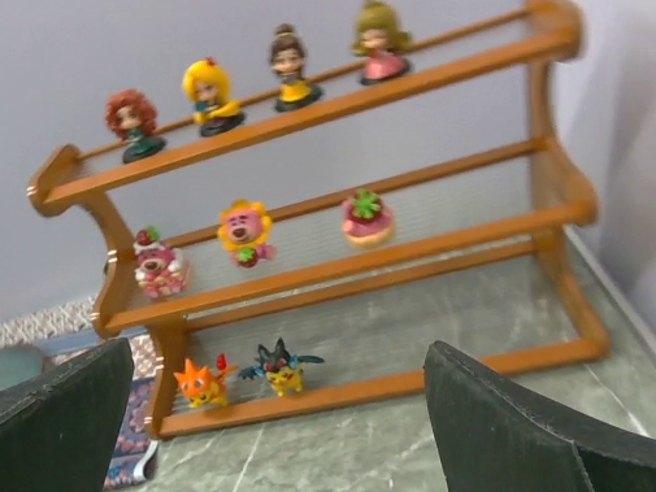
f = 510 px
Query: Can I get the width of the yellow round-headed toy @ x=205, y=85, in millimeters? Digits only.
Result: 34
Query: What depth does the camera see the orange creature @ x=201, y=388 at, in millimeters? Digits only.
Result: 545
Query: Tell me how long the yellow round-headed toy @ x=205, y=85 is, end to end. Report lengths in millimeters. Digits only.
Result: 62
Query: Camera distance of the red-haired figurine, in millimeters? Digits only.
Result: 463
